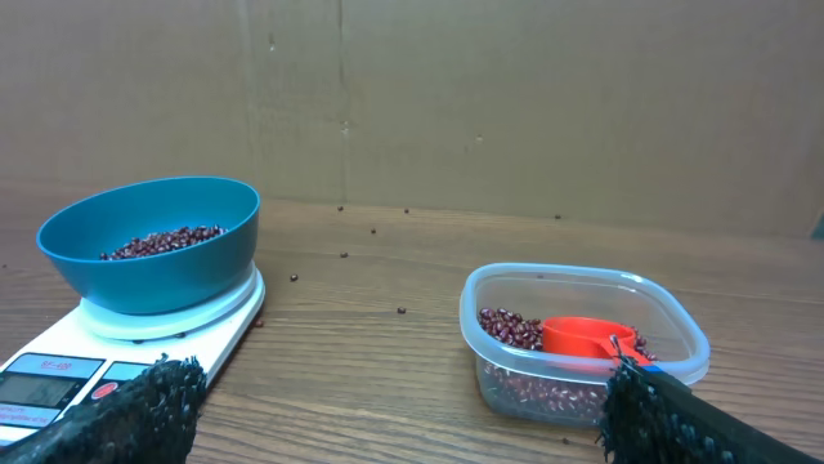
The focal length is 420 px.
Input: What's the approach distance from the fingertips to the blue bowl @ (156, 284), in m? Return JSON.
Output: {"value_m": 0.187}
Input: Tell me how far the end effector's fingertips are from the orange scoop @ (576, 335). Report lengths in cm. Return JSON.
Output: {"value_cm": 22.7}
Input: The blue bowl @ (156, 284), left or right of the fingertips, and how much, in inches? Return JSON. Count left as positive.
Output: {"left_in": 7.3}
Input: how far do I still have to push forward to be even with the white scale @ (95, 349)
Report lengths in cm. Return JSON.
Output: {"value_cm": 17.9}
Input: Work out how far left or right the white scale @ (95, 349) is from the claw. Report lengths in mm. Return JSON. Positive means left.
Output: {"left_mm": 243}
